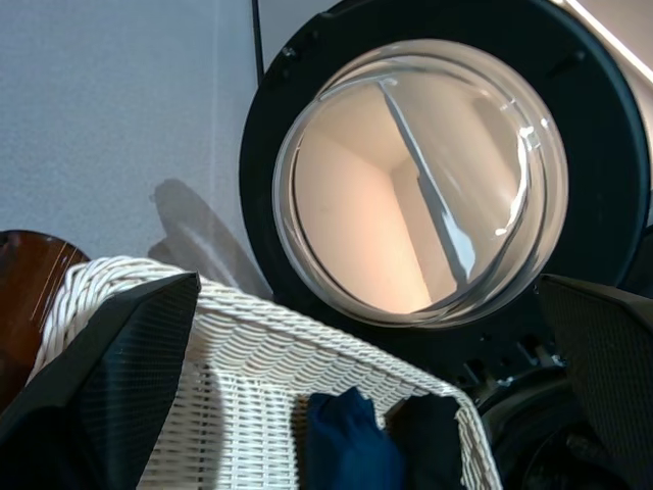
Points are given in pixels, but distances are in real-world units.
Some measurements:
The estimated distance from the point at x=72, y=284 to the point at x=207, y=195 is 684 millimetres.
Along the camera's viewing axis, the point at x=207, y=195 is 843 millimetres out.
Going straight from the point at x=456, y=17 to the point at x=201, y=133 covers 712 millimetres.
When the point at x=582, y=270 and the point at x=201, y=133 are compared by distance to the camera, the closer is the point at x=582, y=270.
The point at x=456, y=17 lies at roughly 346 millimetres from the camera.
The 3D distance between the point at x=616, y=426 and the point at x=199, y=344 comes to 226 millimetres.
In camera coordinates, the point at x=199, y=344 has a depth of 255 millimetres.
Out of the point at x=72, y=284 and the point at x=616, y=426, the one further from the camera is the point at x=72, y=284.
